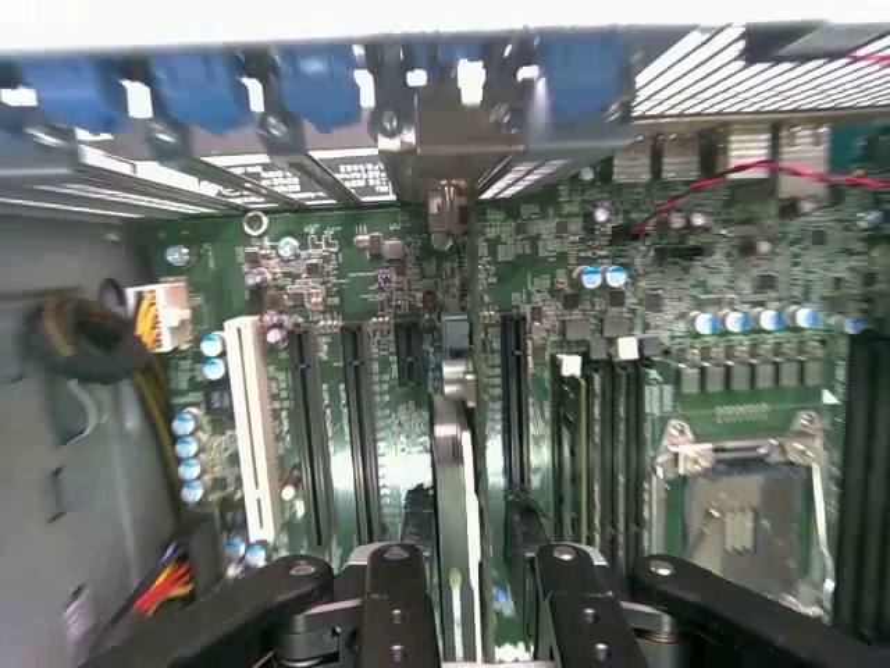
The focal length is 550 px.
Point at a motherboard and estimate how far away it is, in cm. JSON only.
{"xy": [657, 368], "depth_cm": 22.1}
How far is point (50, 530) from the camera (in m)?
0.156
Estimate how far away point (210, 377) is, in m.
0.207
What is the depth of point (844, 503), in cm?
23.3
